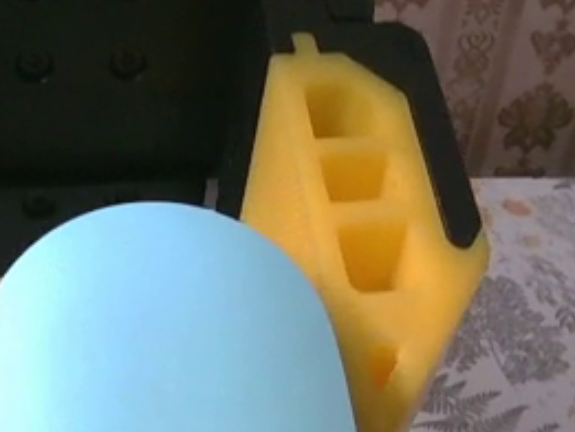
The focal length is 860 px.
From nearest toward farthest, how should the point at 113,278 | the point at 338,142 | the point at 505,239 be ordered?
the point at 113,278 → the point at 338,142 → the point at 505,239

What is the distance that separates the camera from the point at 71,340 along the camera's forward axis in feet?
0.28

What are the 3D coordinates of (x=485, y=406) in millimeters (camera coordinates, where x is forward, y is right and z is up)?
(548, 119, -117)

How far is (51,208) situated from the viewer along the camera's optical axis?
15.7 cm

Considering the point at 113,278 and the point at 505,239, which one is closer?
the point at 113,278

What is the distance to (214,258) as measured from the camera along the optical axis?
95 mm

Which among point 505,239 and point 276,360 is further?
point 505,239

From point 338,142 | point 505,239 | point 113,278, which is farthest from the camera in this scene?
point 505,239

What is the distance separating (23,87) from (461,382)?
18.29 inches

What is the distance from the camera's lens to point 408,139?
0.418 feet

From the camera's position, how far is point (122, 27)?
144mm

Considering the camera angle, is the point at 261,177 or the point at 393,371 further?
the point at 261,177

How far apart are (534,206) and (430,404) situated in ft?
0.85

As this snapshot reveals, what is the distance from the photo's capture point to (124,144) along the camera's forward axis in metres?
0.16

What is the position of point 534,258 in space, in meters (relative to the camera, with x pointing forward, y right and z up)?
(0.680, 0.182, -0.033)

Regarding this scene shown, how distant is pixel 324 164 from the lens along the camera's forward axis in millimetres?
124

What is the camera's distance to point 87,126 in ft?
0.50

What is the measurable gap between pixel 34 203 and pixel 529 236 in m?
0.60

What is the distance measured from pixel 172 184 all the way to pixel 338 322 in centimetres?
6.2

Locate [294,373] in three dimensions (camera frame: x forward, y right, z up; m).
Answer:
(0.090, 0.000, -0.016)

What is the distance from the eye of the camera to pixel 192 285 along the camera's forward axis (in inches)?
3.62

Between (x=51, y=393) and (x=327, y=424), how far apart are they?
0.03 meters
